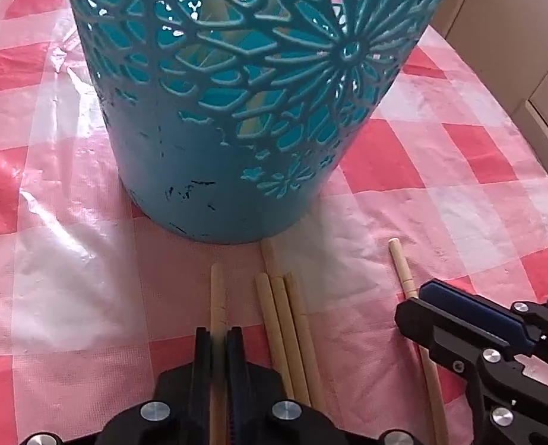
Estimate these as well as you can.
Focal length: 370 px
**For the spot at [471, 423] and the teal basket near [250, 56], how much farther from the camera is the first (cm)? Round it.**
6 cm

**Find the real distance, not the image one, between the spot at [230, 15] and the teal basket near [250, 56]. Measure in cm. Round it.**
1 cm

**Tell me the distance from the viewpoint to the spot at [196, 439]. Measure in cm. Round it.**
7 cm

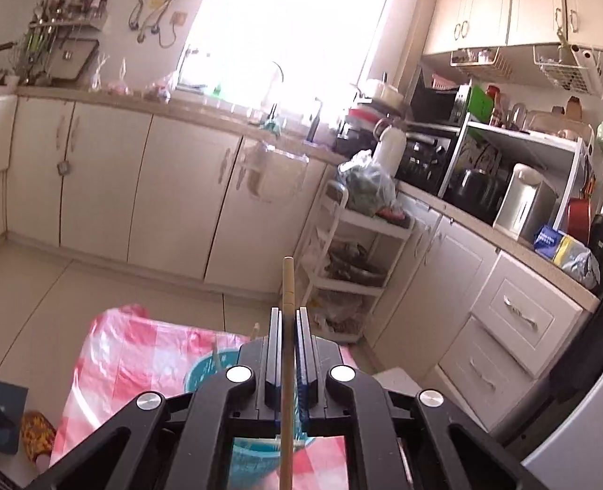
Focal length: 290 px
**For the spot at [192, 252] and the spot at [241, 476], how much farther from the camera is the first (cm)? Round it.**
98 cm

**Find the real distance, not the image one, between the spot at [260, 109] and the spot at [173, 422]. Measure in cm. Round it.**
171 cm

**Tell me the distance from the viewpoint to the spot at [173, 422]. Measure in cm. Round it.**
6 cm

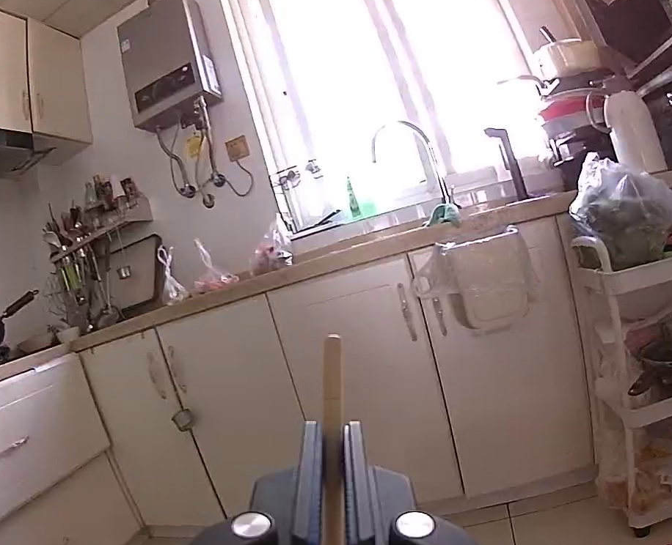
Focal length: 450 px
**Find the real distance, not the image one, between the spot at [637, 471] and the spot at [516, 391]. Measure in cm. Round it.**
36 cm

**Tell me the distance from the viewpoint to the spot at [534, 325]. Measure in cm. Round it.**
98 cm

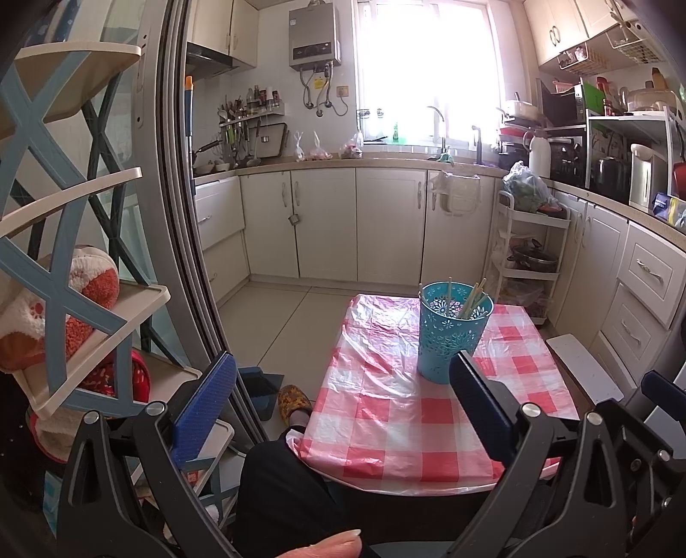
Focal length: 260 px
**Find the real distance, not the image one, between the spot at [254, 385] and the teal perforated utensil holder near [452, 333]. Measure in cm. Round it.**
63 cm

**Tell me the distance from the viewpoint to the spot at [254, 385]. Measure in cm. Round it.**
75 cm

